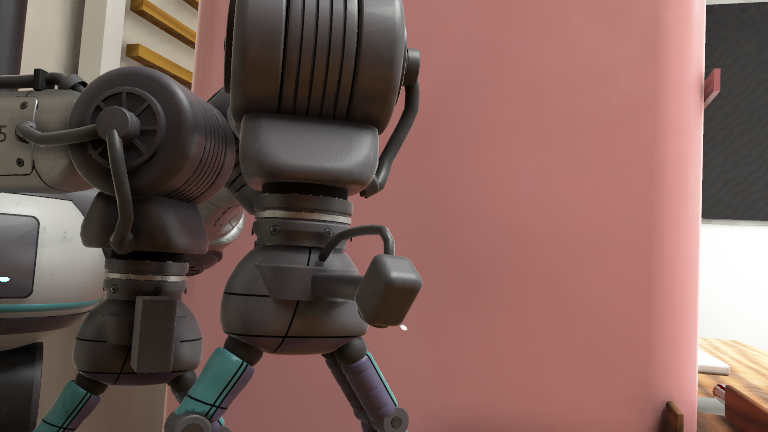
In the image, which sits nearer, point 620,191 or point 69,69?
point 620,191

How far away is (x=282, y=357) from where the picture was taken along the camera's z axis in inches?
30.24

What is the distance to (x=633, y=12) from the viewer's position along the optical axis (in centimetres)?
69.3

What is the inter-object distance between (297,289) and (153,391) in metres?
1.45

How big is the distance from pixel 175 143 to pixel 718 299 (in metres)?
2.89

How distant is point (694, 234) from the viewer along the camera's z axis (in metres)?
0.68

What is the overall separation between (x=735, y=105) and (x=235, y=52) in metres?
2.98

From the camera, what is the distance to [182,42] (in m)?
1.43

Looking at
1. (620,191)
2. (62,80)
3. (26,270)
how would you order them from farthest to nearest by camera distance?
(620,191)
(26,270)
(62,80)

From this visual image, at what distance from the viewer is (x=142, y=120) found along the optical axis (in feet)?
0.91

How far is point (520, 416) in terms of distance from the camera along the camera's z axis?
0.69 m

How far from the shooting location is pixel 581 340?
67.7 centimetres

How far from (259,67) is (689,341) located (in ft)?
2.00

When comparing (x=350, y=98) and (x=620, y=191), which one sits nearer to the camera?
(x=350, y=98)

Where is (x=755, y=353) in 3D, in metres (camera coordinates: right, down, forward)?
(1.071, 0.396, 1.813)

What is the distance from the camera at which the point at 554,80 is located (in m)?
0.71

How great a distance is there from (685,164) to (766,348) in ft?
7.93

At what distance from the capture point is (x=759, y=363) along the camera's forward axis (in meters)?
1.58

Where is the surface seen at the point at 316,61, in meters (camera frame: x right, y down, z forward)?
(-0.024, -0.054, 0.221)

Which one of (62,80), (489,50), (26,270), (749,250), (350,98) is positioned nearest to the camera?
(350,98)

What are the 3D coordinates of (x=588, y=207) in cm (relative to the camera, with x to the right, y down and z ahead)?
(22.3, -0.9, 68.7)

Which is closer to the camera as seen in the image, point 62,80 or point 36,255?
point 62,80

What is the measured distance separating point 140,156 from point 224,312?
93 mm
